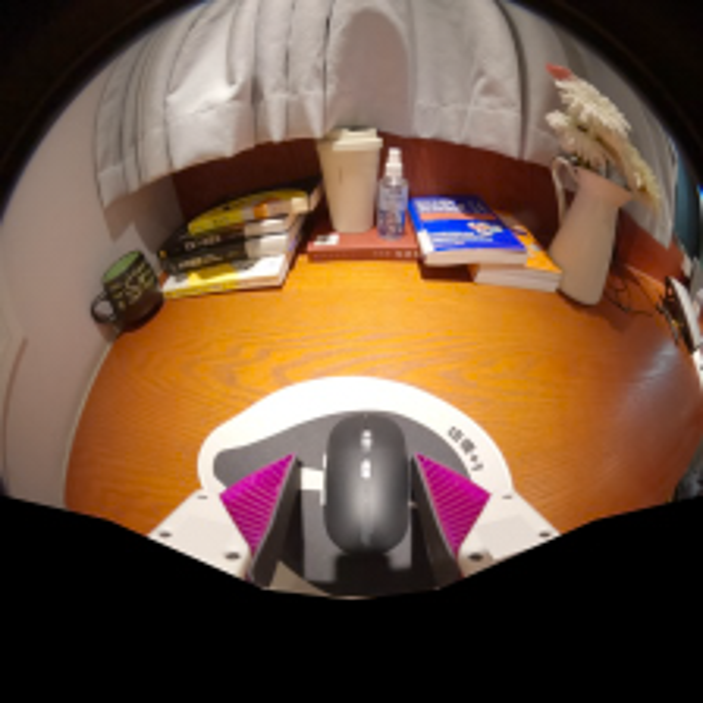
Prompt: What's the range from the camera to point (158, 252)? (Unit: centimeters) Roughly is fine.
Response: Roughly 36 cm.

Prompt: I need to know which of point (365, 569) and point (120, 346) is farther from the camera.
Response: Point (120, 346).

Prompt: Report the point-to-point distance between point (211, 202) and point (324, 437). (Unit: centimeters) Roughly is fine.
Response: Roughly 52 cm.

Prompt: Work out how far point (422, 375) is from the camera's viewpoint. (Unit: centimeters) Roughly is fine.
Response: Roughly 26 cm.

